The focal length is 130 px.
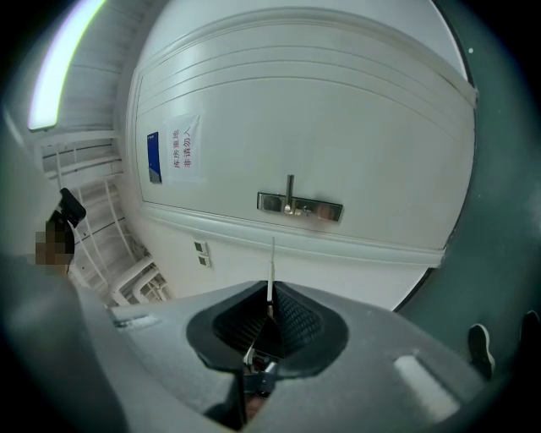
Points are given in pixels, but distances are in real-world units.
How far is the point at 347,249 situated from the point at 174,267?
116.8cm

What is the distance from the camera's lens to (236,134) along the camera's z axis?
1.317 ft

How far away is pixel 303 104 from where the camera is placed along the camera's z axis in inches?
12.73

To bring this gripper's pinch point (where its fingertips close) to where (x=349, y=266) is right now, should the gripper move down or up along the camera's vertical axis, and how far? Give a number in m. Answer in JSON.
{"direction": "down", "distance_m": 0.178}

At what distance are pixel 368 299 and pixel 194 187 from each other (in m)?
1.125

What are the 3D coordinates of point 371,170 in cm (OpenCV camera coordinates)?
(34.1, -15.6, 35.7)

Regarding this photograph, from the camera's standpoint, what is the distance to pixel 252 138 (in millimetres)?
399

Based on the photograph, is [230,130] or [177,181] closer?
[230,130]

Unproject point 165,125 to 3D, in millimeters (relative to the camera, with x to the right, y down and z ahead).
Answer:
(-496, -426, 421)

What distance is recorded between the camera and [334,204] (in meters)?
0.427

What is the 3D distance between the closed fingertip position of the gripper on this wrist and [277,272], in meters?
0.551

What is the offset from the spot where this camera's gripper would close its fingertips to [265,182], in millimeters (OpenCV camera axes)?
(-16, -177, 349)

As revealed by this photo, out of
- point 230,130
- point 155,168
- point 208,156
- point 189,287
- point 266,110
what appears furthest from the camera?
point 189,287

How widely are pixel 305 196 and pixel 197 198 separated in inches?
18.60

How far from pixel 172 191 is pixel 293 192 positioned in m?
0.595

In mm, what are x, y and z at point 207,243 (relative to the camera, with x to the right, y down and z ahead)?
(-336, 141, 629)

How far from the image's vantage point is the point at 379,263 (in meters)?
0.460

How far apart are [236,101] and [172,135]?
34.1 centimetres

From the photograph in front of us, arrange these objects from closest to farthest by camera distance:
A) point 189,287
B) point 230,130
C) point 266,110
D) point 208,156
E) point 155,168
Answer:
point 266,110 < point 230,130 < point 208,156 < point 155,168 < point 189,287

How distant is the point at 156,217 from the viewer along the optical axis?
2.110 ft

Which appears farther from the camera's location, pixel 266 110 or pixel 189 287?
pixel 189 287

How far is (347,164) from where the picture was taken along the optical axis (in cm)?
37.1

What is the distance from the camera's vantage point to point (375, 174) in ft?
1.176

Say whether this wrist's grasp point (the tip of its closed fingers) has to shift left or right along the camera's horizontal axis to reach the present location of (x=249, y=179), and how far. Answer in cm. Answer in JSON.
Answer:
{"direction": "left", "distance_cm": 7.3}

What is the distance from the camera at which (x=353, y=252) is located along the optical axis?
1.539ft

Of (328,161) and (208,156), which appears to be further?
(208,156)

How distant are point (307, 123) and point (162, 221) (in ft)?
2.941
